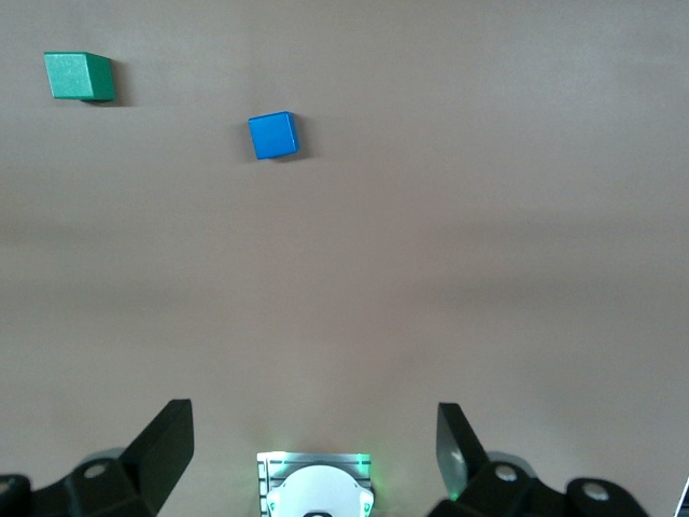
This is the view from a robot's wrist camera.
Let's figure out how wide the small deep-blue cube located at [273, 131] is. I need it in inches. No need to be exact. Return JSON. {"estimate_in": 2}
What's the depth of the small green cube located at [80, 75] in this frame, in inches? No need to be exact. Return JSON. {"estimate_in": 19}
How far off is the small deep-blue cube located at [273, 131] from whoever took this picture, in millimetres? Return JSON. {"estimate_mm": 502}
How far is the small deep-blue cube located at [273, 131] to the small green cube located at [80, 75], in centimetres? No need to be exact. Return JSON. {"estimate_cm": 23}
